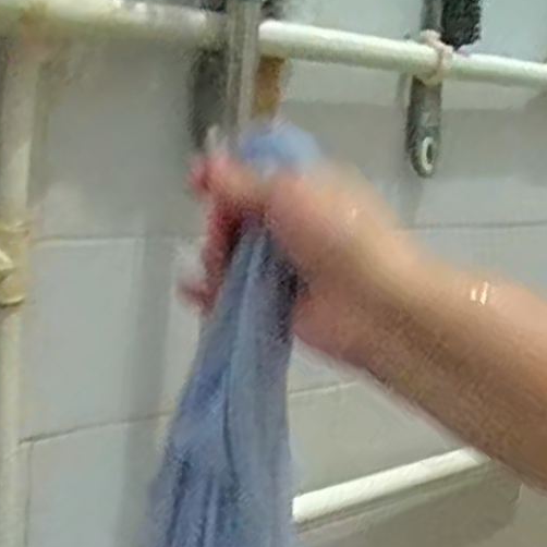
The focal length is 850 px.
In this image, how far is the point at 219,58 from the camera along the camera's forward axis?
0.589 metres

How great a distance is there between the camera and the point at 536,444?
319mm

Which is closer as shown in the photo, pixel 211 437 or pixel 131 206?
pixel 211 437

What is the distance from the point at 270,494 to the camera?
1.306 feet

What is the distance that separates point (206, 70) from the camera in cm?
59.7

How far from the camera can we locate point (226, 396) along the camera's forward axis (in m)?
0.366

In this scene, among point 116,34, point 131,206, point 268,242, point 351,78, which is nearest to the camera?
point 268,242

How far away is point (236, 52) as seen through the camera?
583mm

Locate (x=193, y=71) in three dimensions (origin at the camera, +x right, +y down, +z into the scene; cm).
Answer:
(-5.7, -14.3, 59.9)

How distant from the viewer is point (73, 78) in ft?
1.812

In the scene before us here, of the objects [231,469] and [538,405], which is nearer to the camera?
[538,405]

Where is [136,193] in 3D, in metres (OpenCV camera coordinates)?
(-0.100, -0.059, 0.619)

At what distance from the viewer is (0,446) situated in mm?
608

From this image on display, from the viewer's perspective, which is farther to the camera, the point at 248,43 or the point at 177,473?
the point at 248,43

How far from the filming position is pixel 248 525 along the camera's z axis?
40.0cm

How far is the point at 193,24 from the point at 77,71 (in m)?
0.090

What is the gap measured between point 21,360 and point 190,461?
25.2 cm

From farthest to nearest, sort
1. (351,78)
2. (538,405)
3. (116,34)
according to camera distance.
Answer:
(351,78) > (116,34) > (538,405)

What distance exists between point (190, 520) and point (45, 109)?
0.292 m

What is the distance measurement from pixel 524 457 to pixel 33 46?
15.11 inches

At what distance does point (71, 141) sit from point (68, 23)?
8.3 cm

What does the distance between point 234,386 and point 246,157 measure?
0.100 m

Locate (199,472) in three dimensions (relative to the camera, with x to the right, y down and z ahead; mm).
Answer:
(-33, 90, 386)
